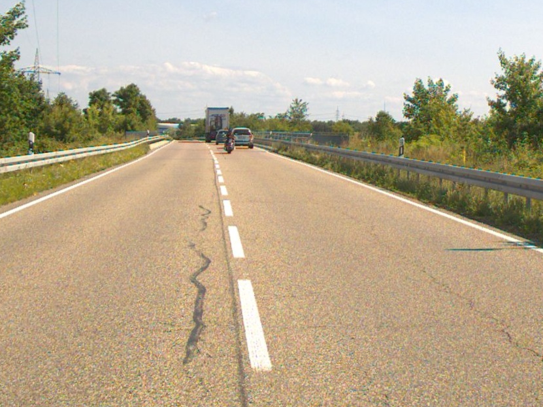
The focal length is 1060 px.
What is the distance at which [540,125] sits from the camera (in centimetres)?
3821

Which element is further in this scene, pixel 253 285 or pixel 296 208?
pixel 296 208

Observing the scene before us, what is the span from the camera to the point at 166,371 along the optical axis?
687cm

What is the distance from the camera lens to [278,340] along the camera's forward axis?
7.81 meters

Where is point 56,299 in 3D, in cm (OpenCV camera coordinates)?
(-189, 80, 953)

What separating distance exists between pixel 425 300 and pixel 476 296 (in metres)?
0.57

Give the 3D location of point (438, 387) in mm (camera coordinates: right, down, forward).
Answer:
(1008, 1055, 6397)

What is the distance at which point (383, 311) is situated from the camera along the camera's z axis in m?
8.89

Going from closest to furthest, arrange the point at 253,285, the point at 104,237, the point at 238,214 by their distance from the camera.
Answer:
the point at 253,285 → the point at 104,237 → the point at 238,214

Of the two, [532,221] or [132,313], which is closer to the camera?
[132,313]

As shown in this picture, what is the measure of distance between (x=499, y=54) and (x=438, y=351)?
37.0 meters

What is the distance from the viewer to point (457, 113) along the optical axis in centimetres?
5856

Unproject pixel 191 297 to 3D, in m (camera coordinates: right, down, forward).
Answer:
(-0.71, 0.80, 9.65)

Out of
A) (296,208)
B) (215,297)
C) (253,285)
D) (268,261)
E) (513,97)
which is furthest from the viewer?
(513,97)

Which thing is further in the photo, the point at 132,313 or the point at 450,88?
the point at 450,88

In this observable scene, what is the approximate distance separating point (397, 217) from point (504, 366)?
38.0ft

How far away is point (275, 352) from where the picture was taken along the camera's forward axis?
735cm

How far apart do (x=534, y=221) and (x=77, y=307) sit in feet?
27.4

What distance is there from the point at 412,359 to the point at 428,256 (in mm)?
5817

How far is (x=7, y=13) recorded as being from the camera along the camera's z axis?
138 feet

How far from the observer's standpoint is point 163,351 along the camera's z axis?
24.1 feet

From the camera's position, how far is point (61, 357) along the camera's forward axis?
7200 millimetres

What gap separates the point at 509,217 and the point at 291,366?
33.7ft
